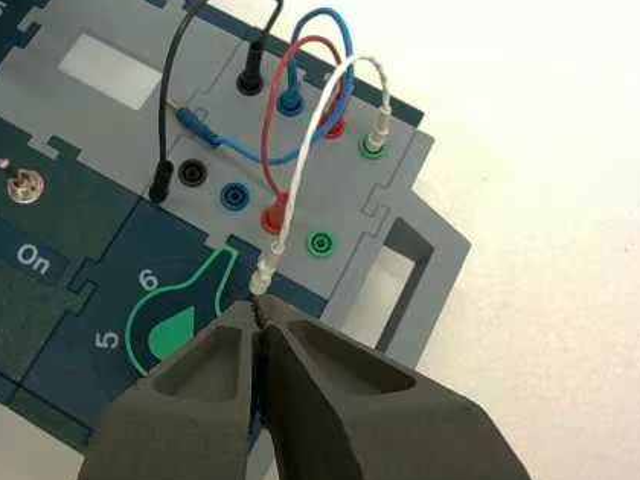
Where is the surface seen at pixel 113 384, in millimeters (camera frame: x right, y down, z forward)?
(-89, 62, 272)

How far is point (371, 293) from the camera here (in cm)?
38.4

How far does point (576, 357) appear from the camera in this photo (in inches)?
15.70

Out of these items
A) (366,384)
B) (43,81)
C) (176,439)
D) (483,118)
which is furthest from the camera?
(483,118)

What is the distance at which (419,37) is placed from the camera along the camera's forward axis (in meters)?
0.439

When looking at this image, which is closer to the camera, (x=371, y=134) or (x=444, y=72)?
(x=371, y=134)

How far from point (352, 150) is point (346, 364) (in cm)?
22.3

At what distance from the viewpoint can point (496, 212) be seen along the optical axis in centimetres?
41.5

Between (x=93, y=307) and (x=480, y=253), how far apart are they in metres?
0.234

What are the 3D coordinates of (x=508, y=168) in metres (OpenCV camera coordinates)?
(0.115, -0.045, 0.424)

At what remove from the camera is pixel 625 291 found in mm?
414

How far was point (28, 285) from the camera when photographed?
0.276 m

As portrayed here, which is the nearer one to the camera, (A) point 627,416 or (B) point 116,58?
(B) point 116,58

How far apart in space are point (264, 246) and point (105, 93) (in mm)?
109

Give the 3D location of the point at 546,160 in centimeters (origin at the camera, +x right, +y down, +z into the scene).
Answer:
(13.9, -5.0, 42.9)

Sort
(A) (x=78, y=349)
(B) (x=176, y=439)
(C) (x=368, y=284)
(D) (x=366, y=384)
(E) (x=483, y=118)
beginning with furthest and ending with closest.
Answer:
(E) (x=483, y=118) > (C) (x=368, y=284) > (A) (x=78, y=349) > (D) (x=366, y=384) > (B) (x=176, y=439)

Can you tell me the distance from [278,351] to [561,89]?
0.386 meters

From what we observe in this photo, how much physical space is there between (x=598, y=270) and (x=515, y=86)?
0.415 feet

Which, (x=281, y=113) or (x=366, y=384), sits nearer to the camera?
(x=366, y=384)

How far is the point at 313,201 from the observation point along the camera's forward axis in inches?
12.09

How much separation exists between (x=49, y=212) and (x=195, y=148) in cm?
7.5

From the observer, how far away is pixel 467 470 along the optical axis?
0.077 m

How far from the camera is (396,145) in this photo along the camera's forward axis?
0.321m
